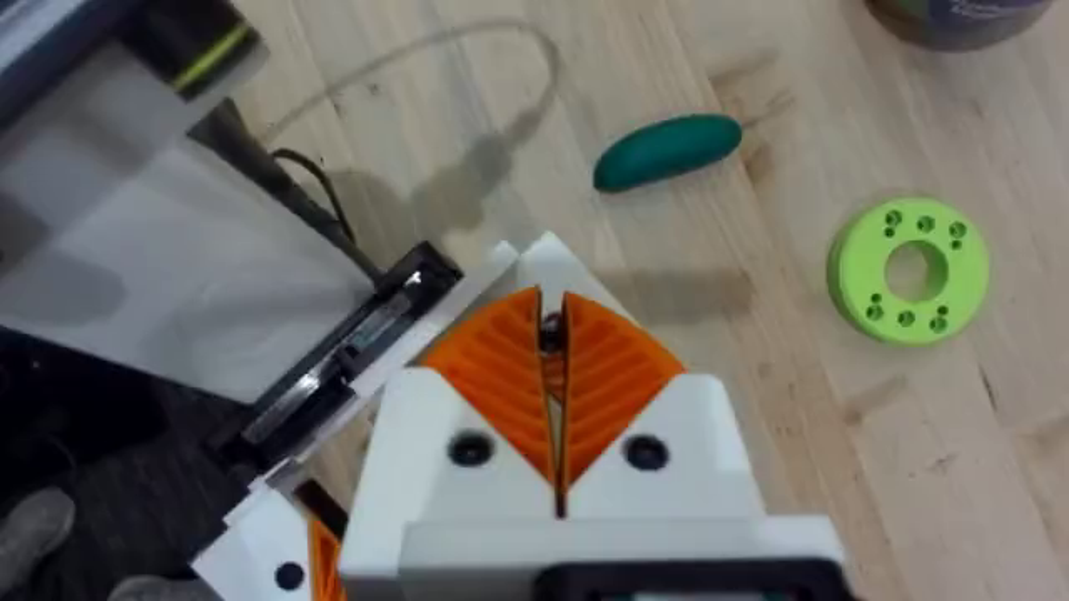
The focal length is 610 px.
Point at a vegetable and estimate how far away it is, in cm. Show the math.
Location: (668, 152)
Edge pixels: (593, 173), (740, 124)
Apparent span = √((740 − 593)² + (173 − 124)²) = 155 px
Real span ≈ 9.0 cm
Distance from the camera = focal length × real span ÷ apparent span = 610 × 9.0 ÷ 155 = 35.4 cm
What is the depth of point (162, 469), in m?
1.325
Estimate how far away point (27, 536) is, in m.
1.279
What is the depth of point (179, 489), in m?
1.325
